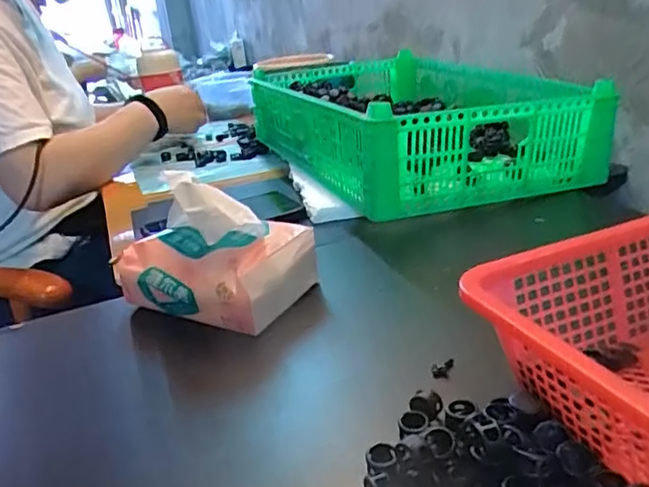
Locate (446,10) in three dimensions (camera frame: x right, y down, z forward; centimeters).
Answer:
(20.6, -39.3, 98.8)

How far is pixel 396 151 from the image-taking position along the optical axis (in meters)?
0.546

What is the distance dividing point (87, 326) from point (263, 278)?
0.546ft

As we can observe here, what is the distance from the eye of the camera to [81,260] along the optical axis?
3.012 ft

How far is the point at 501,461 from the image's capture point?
26.9cm

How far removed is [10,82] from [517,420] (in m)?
0.754

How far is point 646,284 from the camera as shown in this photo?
370 millimetres

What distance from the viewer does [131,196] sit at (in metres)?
0.815

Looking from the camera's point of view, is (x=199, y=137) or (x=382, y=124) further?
(x=199, y=137)

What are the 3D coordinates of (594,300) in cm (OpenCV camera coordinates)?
(16.4, 3.4, 35.7)

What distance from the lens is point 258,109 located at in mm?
934

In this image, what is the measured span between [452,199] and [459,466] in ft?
1.217

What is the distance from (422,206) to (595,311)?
0.254 meters

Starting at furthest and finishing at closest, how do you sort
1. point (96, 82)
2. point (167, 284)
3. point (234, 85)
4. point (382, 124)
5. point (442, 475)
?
point (96, 82)
point (234, 85)
point (382, 124)
point (167, 284)
point (442, 475)

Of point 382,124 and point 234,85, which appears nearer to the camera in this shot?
point 382,124

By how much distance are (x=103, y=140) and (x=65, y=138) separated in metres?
0.048

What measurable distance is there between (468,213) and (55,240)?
648mm

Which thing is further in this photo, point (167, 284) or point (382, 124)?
point (382, 124)

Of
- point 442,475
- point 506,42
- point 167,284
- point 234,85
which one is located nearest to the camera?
point 442,475

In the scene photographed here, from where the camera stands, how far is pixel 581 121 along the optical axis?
0.617m

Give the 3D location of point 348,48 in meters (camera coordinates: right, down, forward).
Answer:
(0.058, -0.465, 1.402)

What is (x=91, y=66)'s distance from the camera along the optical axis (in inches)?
66.09

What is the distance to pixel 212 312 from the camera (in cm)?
44.1
